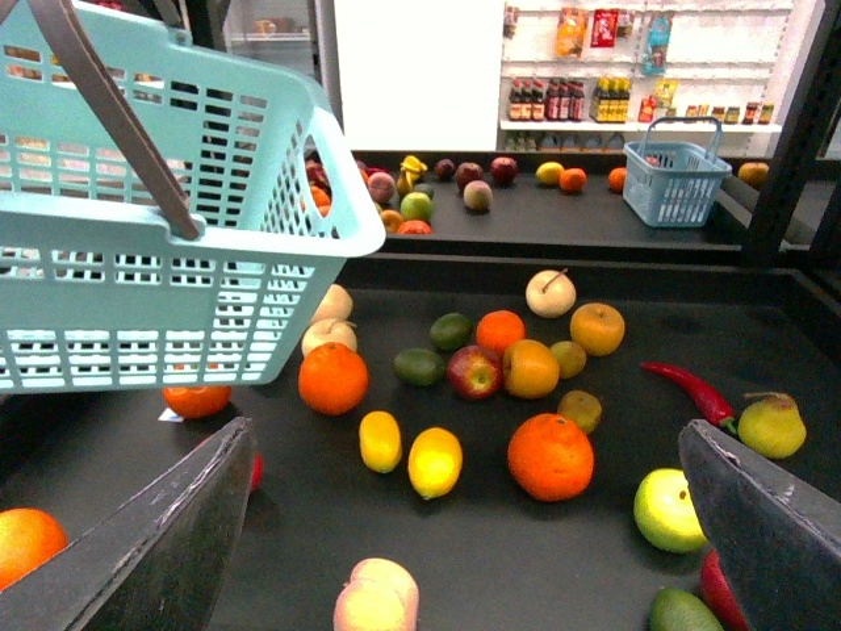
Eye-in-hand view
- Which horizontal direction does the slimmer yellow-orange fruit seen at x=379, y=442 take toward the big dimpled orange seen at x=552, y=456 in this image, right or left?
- Right.
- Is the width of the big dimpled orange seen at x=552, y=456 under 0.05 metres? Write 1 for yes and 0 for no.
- 0
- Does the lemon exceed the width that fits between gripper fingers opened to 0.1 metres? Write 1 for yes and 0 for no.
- 0
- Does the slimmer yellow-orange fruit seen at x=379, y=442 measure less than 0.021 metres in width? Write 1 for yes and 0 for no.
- 0
